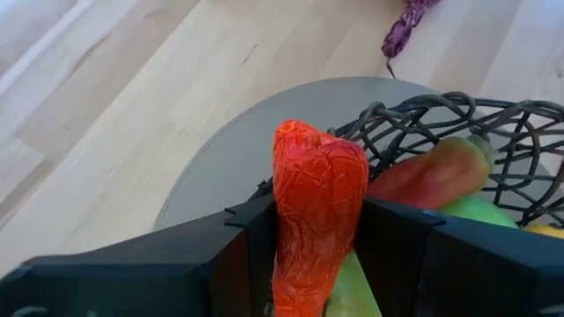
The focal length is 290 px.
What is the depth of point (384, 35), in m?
0.284
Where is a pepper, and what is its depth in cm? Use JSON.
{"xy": [320, 161], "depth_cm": 8.2}
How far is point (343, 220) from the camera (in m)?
0.088
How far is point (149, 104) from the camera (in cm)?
24.7
